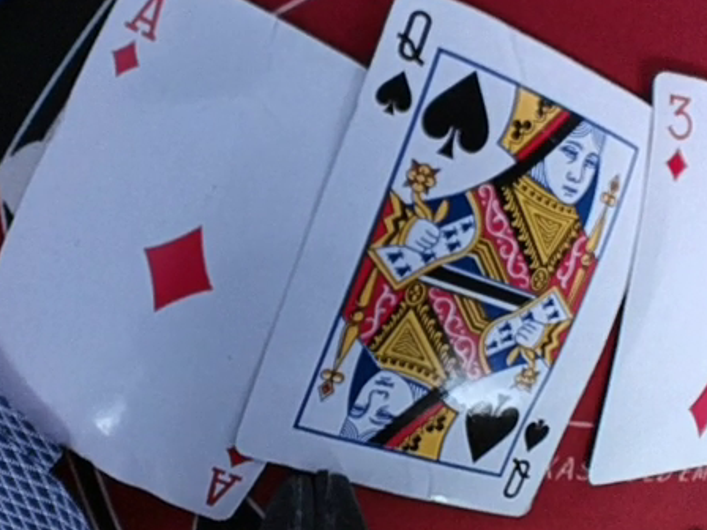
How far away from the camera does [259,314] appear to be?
0.089 meters

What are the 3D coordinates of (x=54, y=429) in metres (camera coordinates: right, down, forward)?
(-0.055, 0.032, 0.087)

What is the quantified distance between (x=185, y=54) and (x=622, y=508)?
13.2cm

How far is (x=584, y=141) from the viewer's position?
9.0cm

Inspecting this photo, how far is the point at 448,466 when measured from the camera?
0.321ft

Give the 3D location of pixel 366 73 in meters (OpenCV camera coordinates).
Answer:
(0.002, -0.031, 0.083)

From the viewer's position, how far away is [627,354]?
9.9cm

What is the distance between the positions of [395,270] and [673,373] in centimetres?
6.8

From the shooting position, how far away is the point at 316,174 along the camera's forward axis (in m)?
0.086

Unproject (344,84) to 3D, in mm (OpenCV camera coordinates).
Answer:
(-1, -29, 84)

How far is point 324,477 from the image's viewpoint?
93 millimetres

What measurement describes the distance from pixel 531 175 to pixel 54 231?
8.3 cm

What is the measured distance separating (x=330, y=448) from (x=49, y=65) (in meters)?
0.085

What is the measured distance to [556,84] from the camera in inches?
3.40

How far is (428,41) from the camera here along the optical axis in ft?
0.270

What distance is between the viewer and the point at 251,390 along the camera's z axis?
91mm

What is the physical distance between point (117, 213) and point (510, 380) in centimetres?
7.6

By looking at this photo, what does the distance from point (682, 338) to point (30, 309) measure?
129 mm
